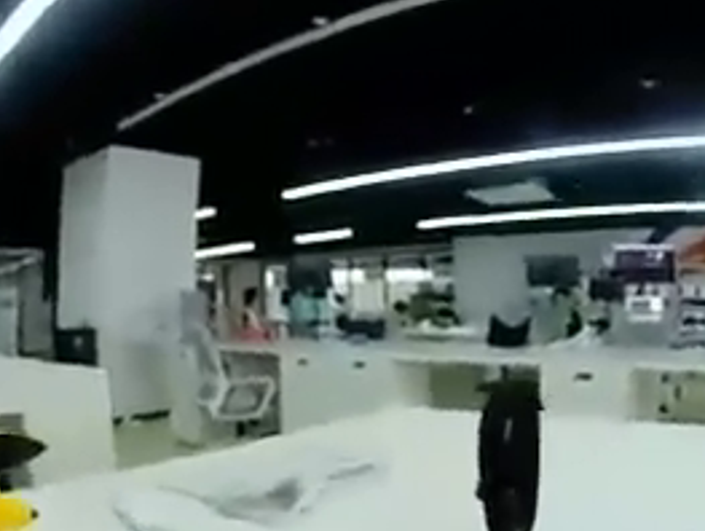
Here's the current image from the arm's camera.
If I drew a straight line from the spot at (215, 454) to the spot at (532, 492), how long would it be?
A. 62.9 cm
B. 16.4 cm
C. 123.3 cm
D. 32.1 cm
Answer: A
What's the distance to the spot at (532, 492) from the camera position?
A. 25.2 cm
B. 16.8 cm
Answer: A
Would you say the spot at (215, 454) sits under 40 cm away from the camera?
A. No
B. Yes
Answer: A
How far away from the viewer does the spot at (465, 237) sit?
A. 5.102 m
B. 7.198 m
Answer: A
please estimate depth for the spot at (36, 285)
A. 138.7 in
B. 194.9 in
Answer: B
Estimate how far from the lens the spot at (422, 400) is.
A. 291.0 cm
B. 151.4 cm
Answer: A
